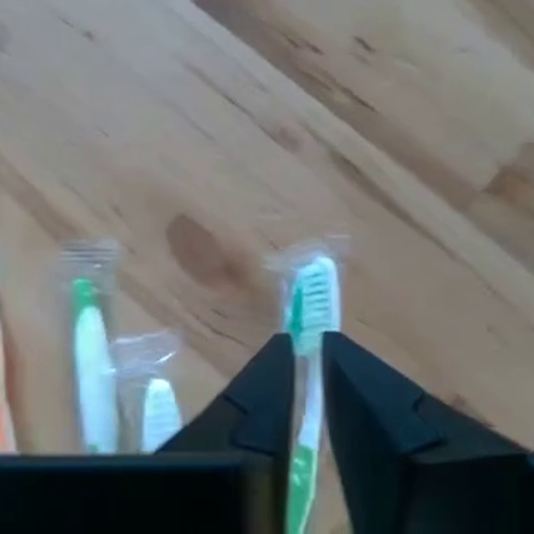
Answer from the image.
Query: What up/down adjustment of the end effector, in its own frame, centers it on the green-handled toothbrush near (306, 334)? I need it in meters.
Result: 0.02m down
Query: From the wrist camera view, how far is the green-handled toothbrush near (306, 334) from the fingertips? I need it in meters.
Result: 0.05m
